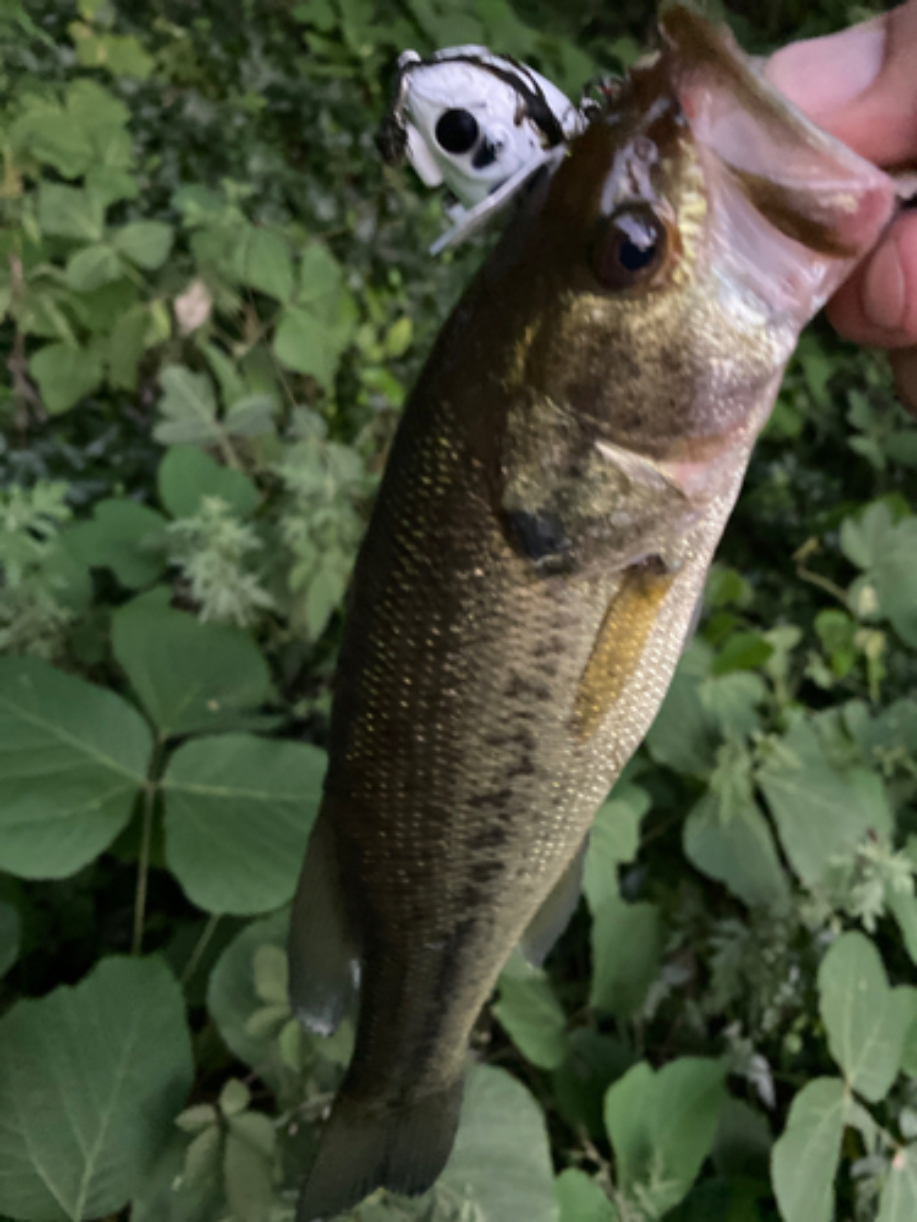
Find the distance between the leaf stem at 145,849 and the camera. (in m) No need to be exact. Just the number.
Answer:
0.29
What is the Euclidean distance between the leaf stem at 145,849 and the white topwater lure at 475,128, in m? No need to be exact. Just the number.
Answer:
0.24
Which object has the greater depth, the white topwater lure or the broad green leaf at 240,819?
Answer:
broad green leaf
